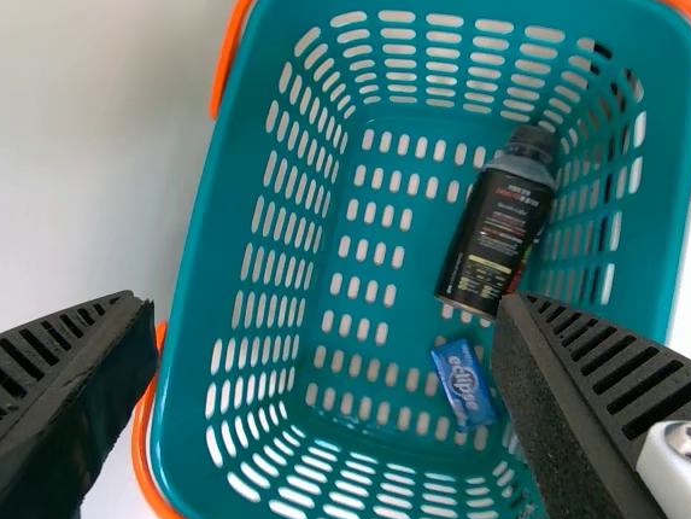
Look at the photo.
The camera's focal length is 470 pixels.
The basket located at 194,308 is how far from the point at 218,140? 9.9 cm.
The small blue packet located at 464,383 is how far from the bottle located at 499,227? 14.0 cm.
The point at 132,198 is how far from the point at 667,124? 38.2 cm.
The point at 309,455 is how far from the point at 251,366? 9.6 cm.
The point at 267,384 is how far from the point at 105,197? 20.7 cm.
